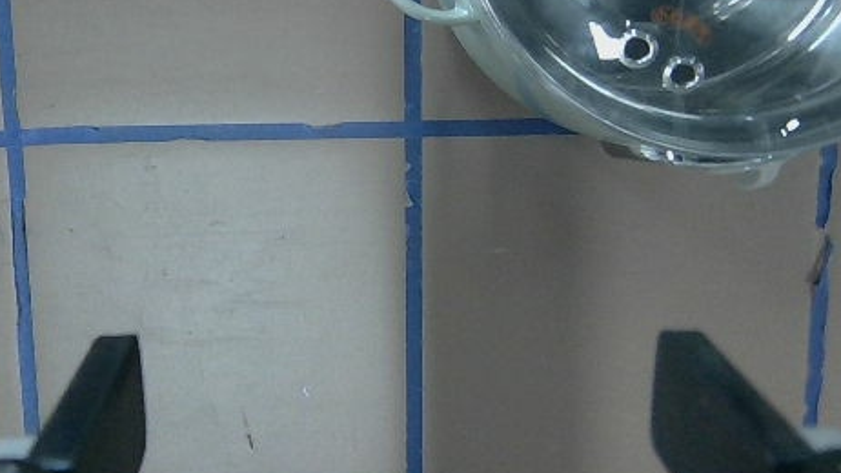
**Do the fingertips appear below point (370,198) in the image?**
Yes.

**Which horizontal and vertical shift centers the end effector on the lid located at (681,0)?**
16 centimeters right and 5 centimeters up in the end effector's frame.

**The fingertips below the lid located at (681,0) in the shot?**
Yes.

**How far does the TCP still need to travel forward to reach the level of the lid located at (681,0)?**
The lid located at (681,0): 30 centimeters.

